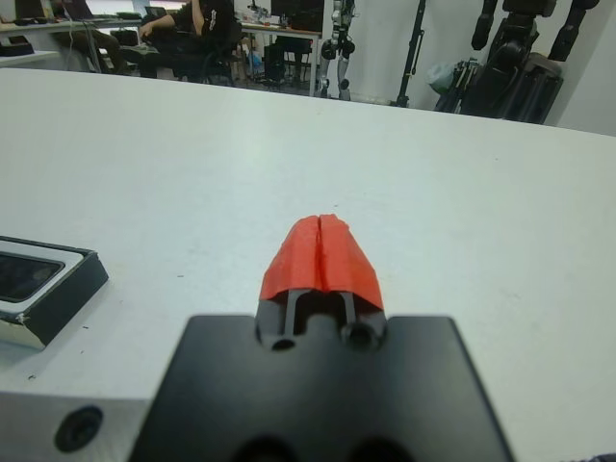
Quick one: the box at [43, 290] nearer the lens than the surface at [446, 152]?
yes

Please verify whether the lens is less than 290 mm from the surface at [118, 233].
yes

what depth is the surface at [446, 70] at
(Unit: millimeters) Just the number.
2743

which is nearer, the surface at [185, 247] or the surface at [428, 193]
surface at [185, 247]

Is the surface at [275, 60] nearer the camera than the surface at [69, 297], or is it the reverse?
surface at [69, 297]

Roughly how far is the surface at [118, 233] from the box at [43, 290] in the actual scene? (Unit: millimeters) Just the number.
75

Determine the distance from the surface at [69, 297] to the surface at [446, 152]. (Unit: millimeters) Just the number.
436

